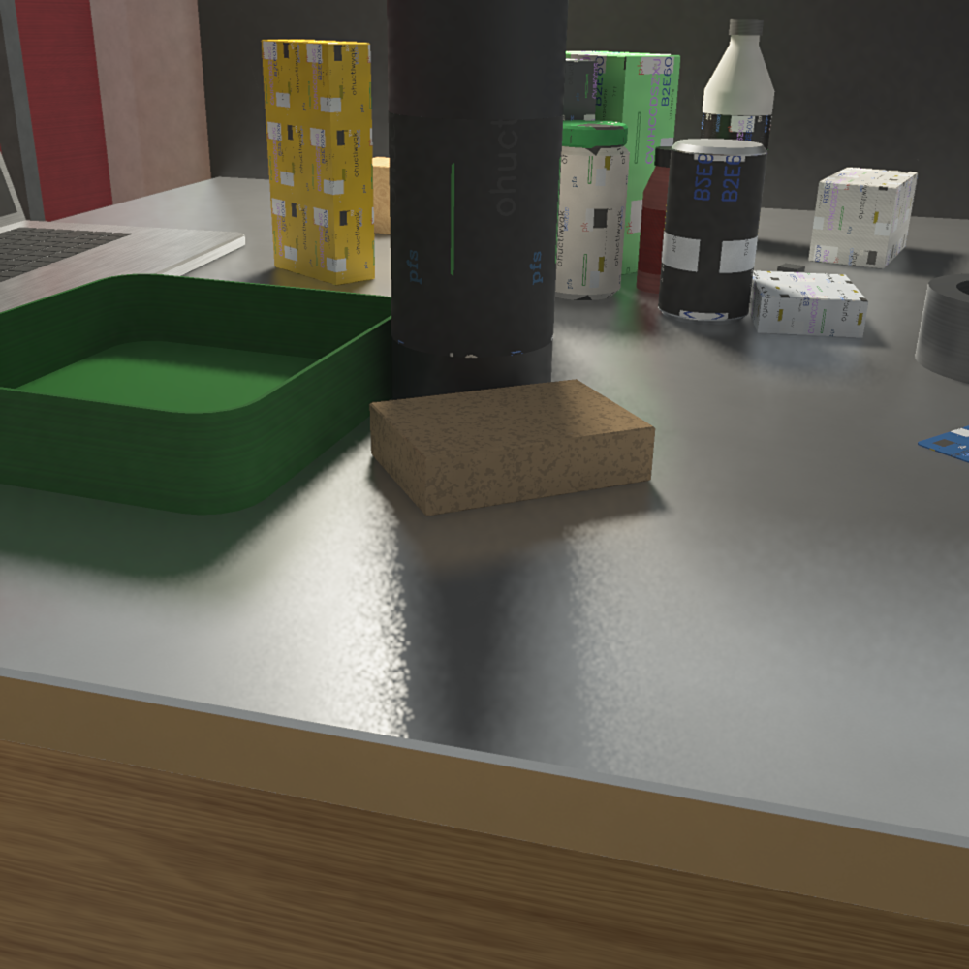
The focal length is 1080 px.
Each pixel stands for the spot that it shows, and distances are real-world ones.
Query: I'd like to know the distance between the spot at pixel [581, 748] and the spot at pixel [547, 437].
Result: 19.0 centimeters.
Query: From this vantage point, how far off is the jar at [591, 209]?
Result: 80.3 centimeters.
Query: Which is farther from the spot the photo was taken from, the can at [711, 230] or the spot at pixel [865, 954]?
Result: The spot at pixel [865, 954].
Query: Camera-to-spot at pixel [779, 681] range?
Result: 35.5 centimeters.
